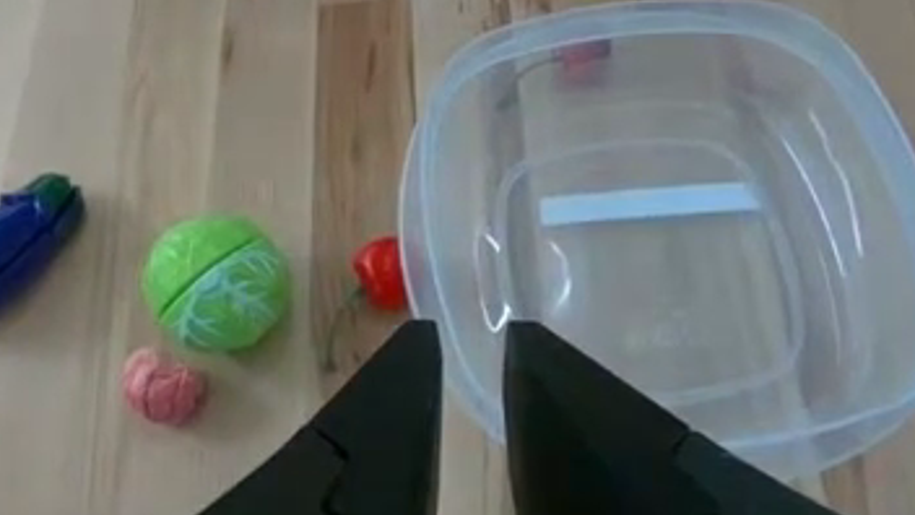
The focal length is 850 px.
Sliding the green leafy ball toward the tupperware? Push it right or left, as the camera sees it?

Right

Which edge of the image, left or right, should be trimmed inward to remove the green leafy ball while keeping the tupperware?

Left

